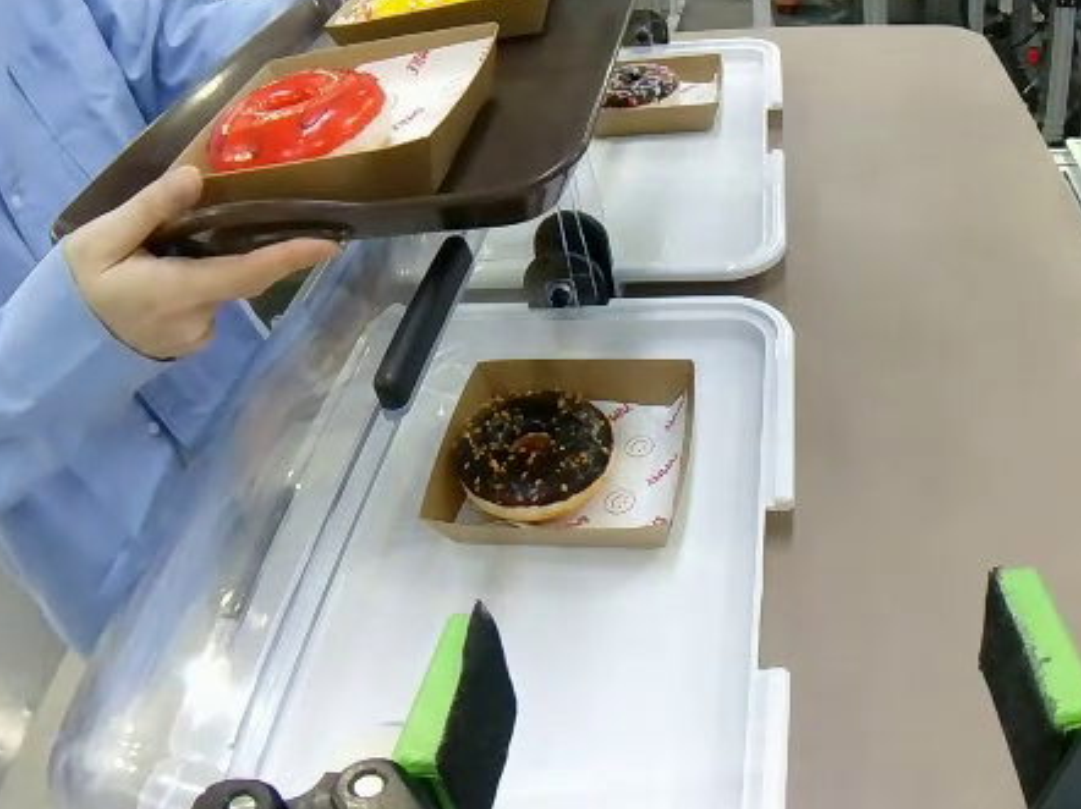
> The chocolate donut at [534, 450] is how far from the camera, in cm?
50 cm
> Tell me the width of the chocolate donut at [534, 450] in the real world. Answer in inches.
4 in
